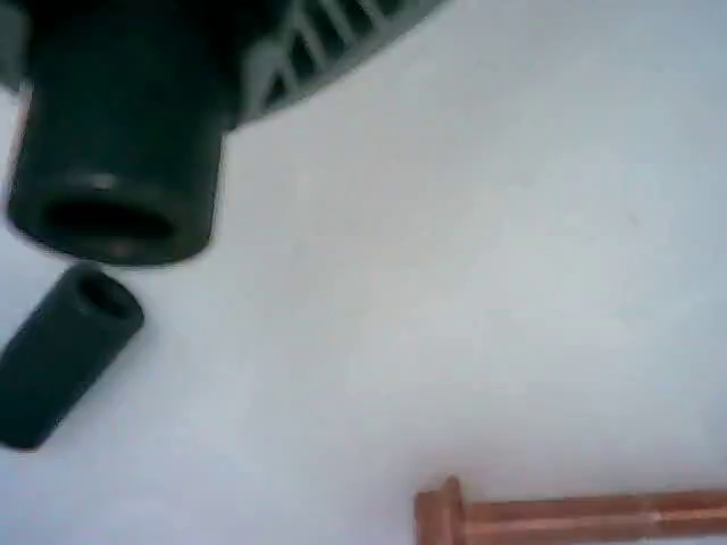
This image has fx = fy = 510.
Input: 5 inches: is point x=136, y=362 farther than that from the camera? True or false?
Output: true
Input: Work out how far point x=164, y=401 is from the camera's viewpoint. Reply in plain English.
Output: Point x=164, y=401 sits about 7.9 inches away.
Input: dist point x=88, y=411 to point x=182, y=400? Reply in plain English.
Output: About 1.4 inches apart.
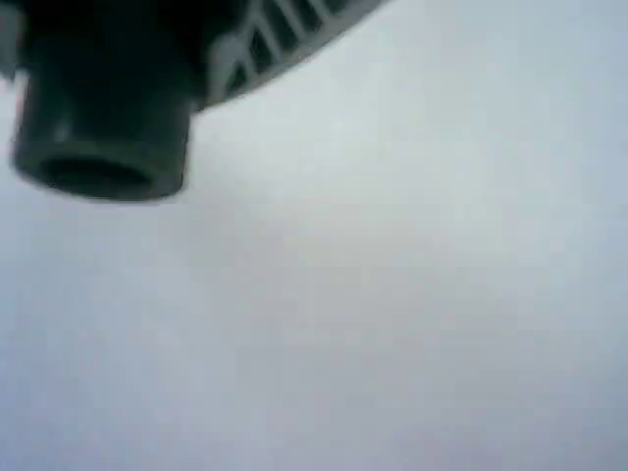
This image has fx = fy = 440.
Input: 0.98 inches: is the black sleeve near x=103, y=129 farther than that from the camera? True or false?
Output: true
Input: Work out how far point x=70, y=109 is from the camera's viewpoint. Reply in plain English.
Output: Point x=70, y=109 sits about 2.2 inches away.
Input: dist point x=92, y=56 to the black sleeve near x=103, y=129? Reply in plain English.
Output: About 0.4 inches apart.
